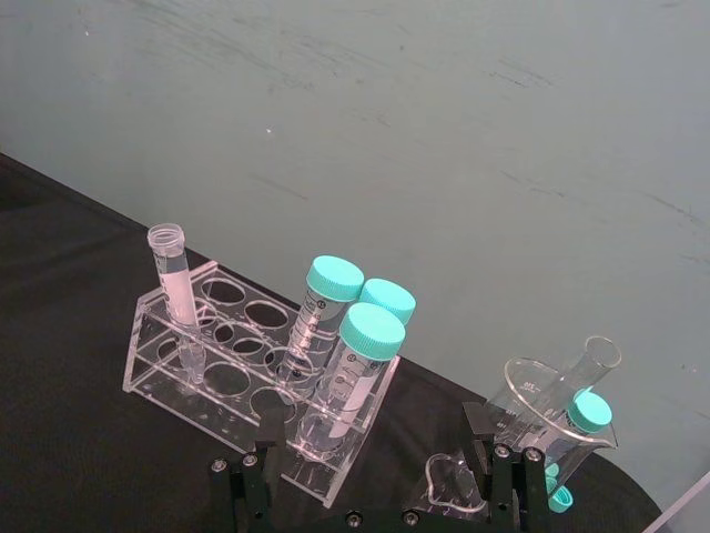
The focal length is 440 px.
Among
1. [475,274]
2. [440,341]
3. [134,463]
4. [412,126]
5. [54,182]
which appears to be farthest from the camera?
[440,341]

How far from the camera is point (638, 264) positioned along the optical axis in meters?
0.670

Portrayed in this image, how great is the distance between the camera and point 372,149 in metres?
0.734

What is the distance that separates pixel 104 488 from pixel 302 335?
133mm

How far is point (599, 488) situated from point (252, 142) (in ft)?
2.335

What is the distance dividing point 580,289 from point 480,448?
657 millimetres

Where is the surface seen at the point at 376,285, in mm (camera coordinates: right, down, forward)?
(14, 11, 269)

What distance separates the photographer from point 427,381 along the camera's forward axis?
1.239 feet

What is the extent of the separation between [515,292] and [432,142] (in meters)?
0.290

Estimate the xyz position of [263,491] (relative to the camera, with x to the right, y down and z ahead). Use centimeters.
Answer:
(-2.5, 6.2, 12.1)

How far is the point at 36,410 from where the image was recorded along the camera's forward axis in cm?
25.2

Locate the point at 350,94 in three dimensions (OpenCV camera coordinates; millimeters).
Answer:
(-5, -282, 713)

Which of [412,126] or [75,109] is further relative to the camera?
[75,109]

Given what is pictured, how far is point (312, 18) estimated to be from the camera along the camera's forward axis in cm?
68.9

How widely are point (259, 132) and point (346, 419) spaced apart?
65.0 cm

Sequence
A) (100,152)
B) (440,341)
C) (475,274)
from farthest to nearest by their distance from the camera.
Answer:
(100,152) → (440,341) → (475,274)

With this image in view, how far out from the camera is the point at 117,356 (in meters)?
0.307

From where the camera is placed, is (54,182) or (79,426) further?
(54,182)

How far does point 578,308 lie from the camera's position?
721mm

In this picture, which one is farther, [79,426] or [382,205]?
[382,205]

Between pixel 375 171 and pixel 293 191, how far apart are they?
160mm

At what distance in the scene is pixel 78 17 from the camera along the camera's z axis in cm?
79.6

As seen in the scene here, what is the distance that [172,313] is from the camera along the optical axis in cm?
25.7
